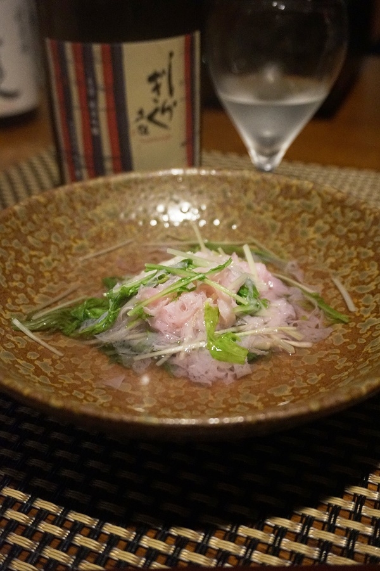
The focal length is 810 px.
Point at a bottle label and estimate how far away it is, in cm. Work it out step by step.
Location: (125, 104)
Endpoints: (53, 112), (199, 95)
Size in pixels = sqrt((199 - 53)^2 + (112 - 95)^2) = 147 px
Real size: about 7.4 cm
Depth = focal length * real size / size in pixels = 810 * 7.4 / 147 = 40.8 cm
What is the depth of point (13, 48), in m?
0.551
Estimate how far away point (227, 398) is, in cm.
28.0
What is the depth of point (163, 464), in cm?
27.7
